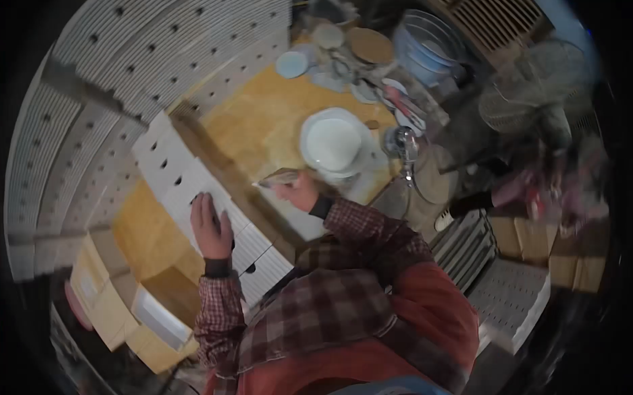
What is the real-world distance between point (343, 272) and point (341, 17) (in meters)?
0.817

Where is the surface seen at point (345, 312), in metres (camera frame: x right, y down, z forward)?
(0.035, 0.138, 0.220)

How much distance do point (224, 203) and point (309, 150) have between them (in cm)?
28.6

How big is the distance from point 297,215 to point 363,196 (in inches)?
8.08

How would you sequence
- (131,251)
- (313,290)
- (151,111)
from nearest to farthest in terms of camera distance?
(313,290), (151,111), (131,251)

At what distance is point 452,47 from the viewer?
1.859 feet

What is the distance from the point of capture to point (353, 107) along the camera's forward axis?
62.1cm

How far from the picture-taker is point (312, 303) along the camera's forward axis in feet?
0.841

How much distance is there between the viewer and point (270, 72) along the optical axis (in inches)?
21.99

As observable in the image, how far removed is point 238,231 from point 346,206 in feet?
0.717

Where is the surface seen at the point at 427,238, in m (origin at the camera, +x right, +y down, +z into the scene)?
(0.788, 0.297, 1.301)

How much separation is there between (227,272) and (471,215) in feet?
5.182

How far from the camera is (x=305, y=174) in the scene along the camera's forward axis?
37.4 centimetres

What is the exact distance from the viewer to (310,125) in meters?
0.556

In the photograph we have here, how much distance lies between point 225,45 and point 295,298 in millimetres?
591

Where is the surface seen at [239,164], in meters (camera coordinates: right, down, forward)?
(-0.227, -0.098, 0.579)

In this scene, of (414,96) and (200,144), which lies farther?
(414,96)

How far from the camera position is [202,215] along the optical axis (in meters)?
0.364

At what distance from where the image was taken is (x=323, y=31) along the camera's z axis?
0.592 meters

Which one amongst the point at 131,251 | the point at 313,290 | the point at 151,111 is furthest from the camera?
the point at 131,251

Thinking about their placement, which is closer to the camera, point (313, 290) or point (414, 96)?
point (313, 290)

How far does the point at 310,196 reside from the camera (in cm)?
37.4
